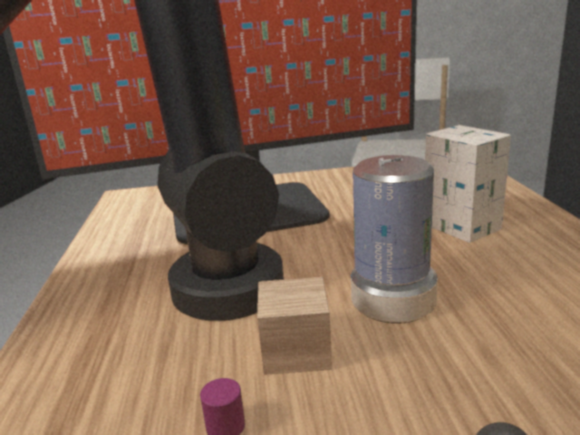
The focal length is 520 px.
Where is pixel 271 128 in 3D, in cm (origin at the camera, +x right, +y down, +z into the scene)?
(-2.7, -12.8, 74.4)

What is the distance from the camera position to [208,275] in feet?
1.737

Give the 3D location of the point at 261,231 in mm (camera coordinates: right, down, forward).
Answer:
(-28, 14, 510)

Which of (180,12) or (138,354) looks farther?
(138,354)

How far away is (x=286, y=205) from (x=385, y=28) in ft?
0.945

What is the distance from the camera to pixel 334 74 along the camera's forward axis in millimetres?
739

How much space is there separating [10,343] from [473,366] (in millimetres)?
435

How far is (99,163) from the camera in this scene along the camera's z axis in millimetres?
703

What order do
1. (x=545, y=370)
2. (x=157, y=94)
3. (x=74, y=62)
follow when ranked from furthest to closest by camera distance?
1. (x=74, y=62)
2. (x=157, y=94)
3. (x=545, y=370)

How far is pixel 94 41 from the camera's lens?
25.53 inches

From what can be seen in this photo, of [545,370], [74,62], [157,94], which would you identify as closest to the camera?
[545,370]

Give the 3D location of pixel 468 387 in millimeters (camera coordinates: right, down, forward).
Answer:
(141, 134, 411)

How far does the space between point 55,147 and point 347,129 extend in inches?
15.95

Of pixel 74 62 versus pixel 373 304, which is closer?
pixel 373 304

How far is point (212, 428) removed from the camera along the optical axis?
374 mm

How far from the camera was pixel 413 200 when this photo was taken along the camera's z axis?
1.498ft

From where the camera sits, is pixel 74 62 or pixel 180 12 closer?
pixel 180 12

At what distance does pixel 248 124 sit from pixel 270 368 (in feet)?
1.296

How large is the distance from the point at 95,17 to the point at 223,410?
1.663 ft

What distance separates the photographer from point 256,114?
73.2 cm

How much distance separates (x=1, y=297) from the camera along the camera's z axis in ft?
7.716

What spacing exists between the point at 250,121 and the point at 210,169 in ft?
0.933

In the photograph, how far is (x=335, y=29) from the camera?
71.7 cm
